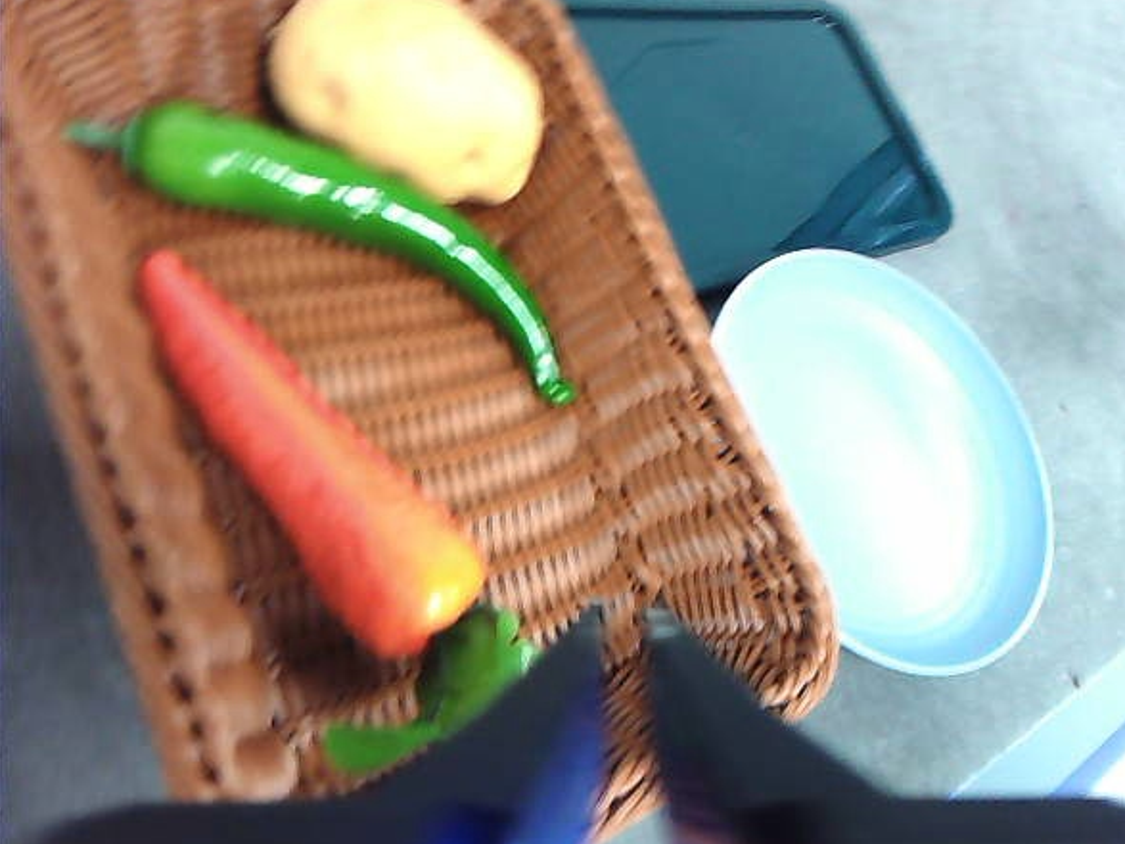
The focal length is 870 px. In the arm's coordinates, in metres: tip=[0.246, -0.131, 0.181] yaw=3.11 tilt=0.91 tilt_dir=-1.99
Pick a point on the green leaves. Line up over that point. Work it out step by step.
Green leaves: pixel (449, 676)
Going straight down, the gripper lands at: (378, 787)
Gap right in the image ≈ 0.006 m
Gap up in the image ≈ 0.024 m
Image right, in the arm's axes = (cos(yaw), sin(yaw)) = (cos(3.11), sin(3.11)) = (-1.000, 0.032)
Image up, in the arm's axes = (-sin(yaw), cos(yaw)) = (-0.032, -1.000)
Move = gap right · image right + gap up · image up = 0.006 · (-1.000, 0.032) + 0.024 · (-0.032, -1.000) = (-0.007, -0.024) m
Target = tip + move = (0.246, -0.131) + (-0.007, -0.024) = (0.239, -0.155) m
Length of the move = √((-0.007)² + (-0.024)²) = 0.025 m
Lined up to begin with (within 0.02 m)? 0.025 ≥ 0.02, so no
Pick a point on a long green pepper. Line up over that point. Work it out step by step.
Long green pepper: pixel (363, 204)
Going straight down, the gripper lands at: (378, 787)
Gap right in the image ≈ -0.036 m
Gap up in the image ≈ 0.177 m
Image right, in the arm's axes = (cos(yaw), sin(yaw)) = (cos(3.11), sin(3.11)) = (-1.000, 0.032)
Image up, in the arm's axes = (-sin(yaw), cos(yaw)) = (-0.032, -1.000)
Move = gap right · image right + gap up · image up = -0.036 · (-1.000, 0.032) + 0.177 · (-0.032, -1.000) = (0.030, -0.178) m
Target = tip + move = (0.246, -0.131) + (0.030, -0.178) = (0.276, -0.309) m
Length of the move = √(0.030² + (-0.178)²) = 0.181 m
Lined up to begin with (within 0.02 m)? 0.181 ≥ 0.02, so no
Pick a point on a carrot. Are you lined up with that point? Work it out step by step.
Carrot: pixel (307, 455)
Going straight down, the gripper lands at: (378, 787)
Gap right in the image ≈ -0.039 m
Gap up in the image ≈ 0.081 m
Image right, in the arm's axes = (cos(yaw), sin(yaw)) = (cos(3.11), sin(3.11)) = (-1.000, 0.032)
Image up, in the arm's axes = (-sin(yaw), cos(yaw)) = (-0.032, -1.000)
Move = gap right · image right + gap up · image up = -0.039 · (-1.000, 0.032) + 0.081 · (-0.032, -1.000) = (0.036, -0.082) m
Target = tip + move = (0.246, -0.131) + (0.036, -0.082) = (0.282, -0.213) m
Length of the move = √(0.036² + (-0.082)²) = 0.090 m
Lined up (within 0.02 m)? 0.090 ≥ 0.02, so no
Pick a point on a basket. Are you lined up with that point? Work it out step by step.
Basket: pixel (736, 553)
Going straight down, the gripper lands at: (378, 787)
Gap right in the image ≈ 0.103 m
Gap up in the image ≈ 0.074 m
Image right, in the arm's axes = (cos(yaw), sin(yaw)) = (cos(3.11), sin(3.11)) = (-1.000, 0.032)
Image up, in the arm's axes = (-sin(yaw), cos(yaw)) = (-0.032, -1.000)
Move = gap right · image right + gap up · image up = 0.103 · (-1.000, 0.032) + 0.074 · (-0.032, -1.000) = (-0.105, -0.071) m
Target = tip + move = (0.246, -0.131) + (-0.105, -0.071) = (0.141, -0.202) m
Length of the move = √((-0.105)² + (-0.071)²) = 0.127 m
Lined up (within 0.02 m)? 0.127 ≥ 0.02, so no
